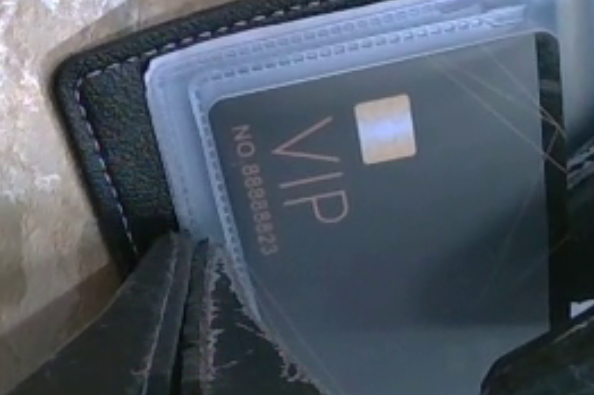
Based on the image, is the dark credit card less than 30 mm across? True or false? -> False
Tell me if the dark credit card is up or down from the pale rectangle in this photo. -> Down
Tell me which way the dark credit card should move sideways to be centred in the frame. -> Left
